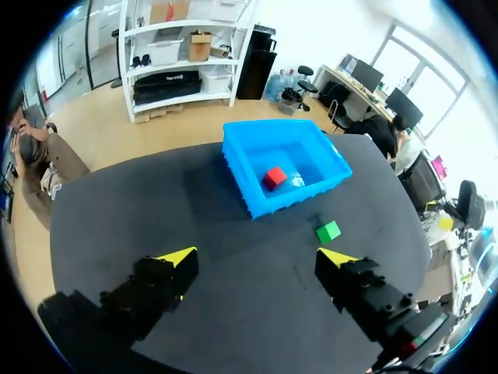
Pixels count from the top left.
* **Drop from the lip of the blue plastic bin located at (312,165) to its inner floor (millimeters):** 68
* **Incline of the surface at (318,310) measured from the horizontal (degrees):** 0
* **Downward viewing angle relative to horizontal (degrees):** 55
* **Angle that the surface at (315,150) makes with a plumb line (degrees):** 2
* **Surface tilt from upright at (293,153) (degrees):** 87
